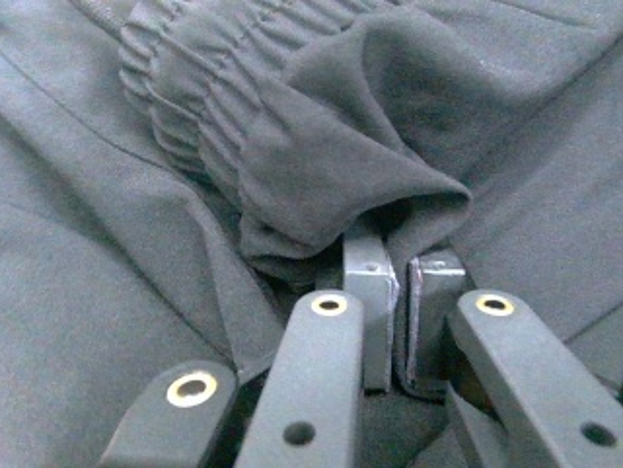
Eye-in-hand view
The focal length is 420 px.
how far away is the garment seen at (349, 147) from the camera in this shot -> 83 mm.
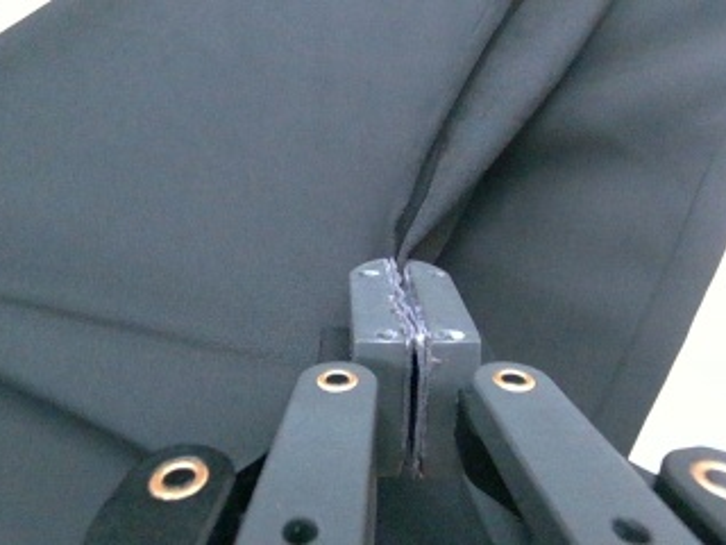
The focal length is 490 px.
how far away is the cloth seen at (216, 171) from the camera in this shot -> 182 mm.
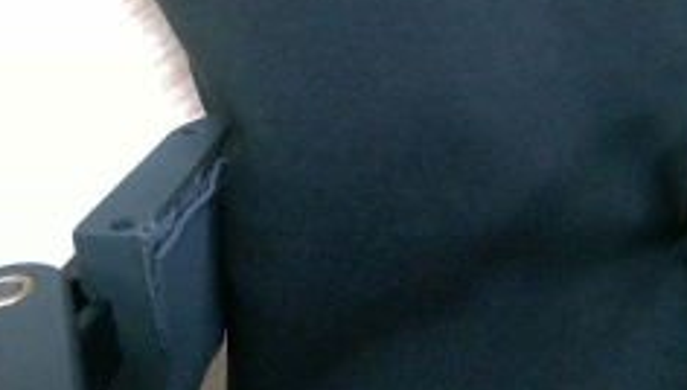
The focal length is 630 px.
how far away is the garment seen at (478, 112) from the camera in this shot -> 104 mm.
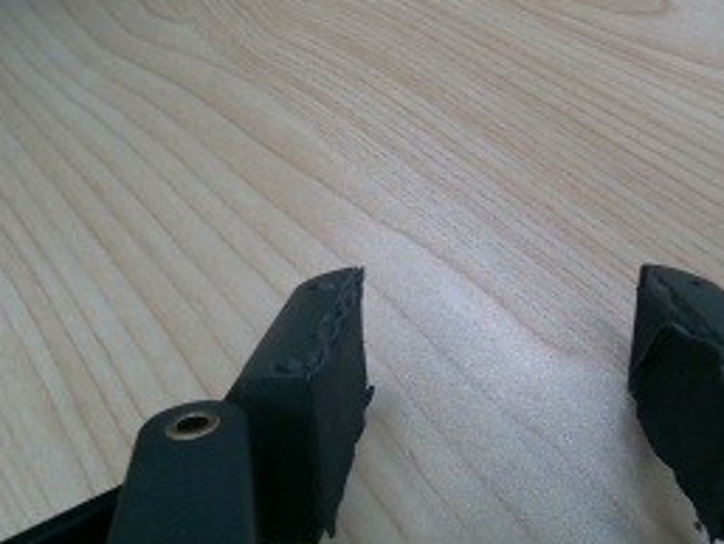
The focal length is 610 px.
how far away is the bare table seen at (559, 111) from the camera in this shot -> 143 mm.
